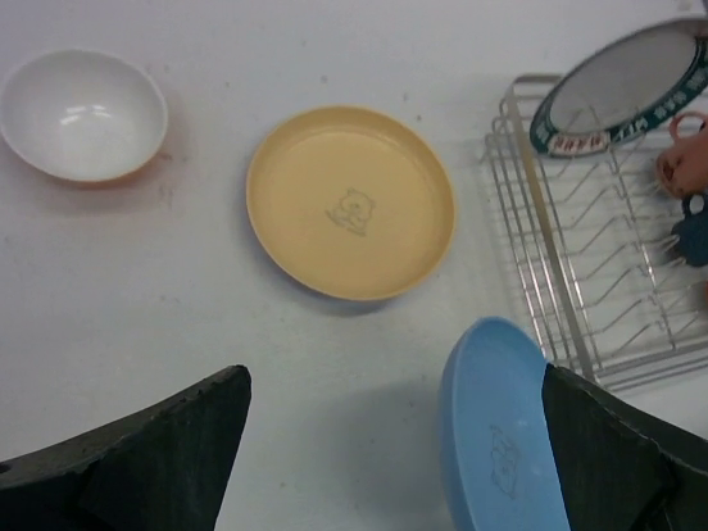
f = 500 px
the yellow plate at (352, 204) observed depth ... 49 centimetres
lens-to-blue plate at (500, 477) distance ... 34 centimetres
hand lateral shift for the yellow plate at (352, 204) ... left 5 centimetres
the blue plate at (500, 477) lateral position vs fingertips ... right 6 centimetres
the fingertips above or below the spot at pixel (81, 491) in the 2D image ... above
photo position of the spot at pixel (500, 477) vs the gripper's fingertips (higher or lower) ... lower
